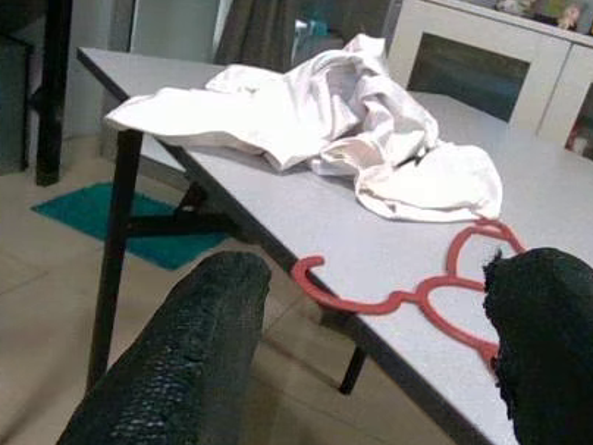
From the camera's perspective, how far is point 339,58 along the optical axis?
0.595 meters

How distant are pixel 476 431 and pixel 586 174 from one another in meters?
0.706

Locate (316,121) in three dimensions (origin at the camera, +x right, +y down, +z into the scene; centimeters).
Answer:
(2.0, -10.3, 60.1)

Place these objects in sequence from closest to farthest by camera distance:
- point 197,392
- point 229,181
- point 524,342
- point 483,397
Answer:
1. point 197,392
2. point 524,342
3. point 483,397
4. point 229,181

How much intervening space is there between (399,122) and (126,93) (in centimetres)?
29.6

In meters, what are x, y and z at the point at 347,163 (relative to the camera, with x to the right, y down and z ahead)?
(0.046, -0.054, 0.536)

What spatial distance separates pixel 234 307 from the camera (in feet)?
0.275

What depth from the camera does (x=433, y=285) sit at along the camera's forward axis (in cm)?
40.0

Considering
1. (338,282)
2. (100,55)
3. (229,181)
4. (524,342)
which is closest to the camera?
(524,342)

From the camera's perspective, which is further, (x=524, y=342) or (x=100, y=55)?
(x=100, y=55)

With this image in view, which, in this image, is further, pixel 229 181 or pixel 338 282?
pixel 229 181

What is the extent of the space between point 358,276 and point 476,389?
0.113 metres

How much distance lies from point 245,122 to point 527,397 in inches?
19.77

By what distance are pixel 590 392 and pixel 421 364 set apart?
0.258 meters

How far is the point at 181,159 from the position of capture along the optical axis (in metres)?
0.539

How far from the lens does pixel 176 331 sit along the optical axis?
0.234 feet

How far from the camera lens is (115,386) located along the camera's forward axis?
66 millimetres

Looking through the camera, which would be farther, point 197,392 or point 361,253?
point 361,253

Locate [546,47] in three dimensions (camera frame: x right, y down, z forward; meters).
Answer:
(0.538, -0.377, 1.245)

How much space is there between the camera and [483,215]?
1.807ft

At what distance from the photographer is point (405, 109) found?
1.918 ft

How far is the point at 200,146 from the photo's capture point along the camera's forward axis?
1.786 feet

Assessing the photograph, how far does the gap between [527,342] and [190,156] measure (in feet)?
1.524
